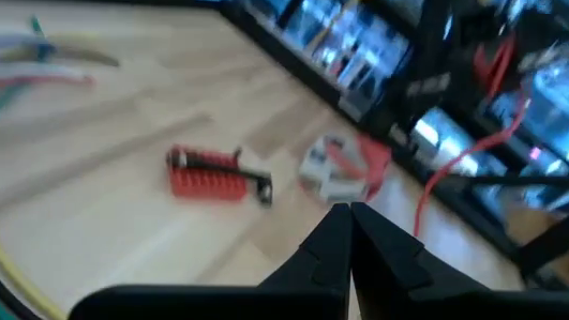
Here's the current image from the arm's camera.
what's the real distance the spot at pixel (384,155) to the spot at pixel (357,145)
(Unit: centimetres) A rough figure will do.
4 centimetres.
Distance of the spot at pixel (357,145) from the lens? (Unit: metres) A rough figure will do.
0.43 metres.
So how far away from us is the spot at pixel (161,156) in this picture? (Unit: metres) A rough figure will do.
0.31 metres.
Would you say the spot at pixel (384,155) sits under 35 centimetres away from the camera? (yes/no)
No.
